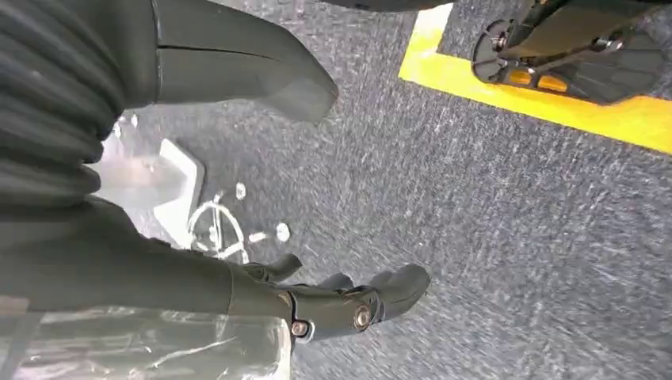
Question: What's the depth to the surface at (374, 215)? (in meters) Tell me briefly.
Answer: About 0.758 meters.

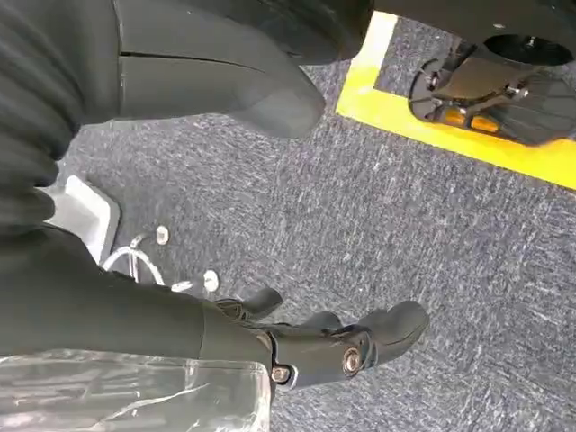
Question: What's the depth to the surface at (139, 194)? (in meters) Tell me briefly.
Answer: About 1.148 meters.

